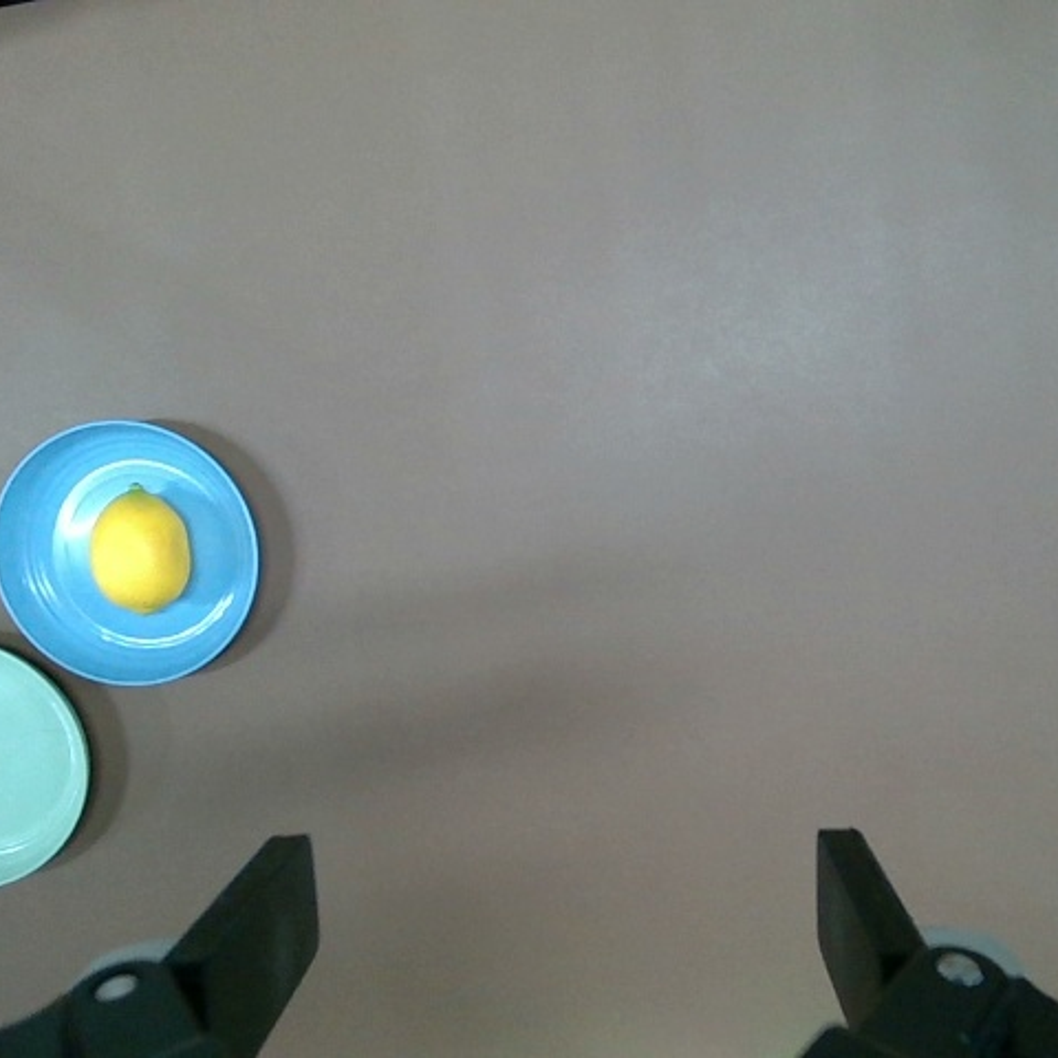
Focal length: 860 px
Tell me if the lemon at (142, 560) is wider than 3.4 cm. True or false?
true
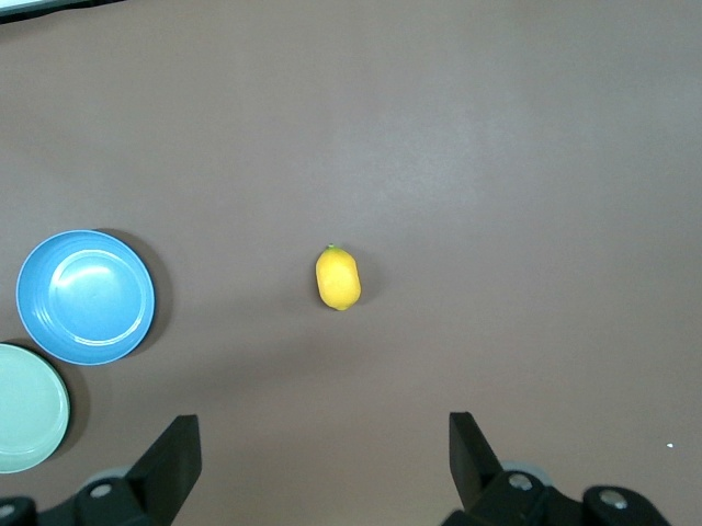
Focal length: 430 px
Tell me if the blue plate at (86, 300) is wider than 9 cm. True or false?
true
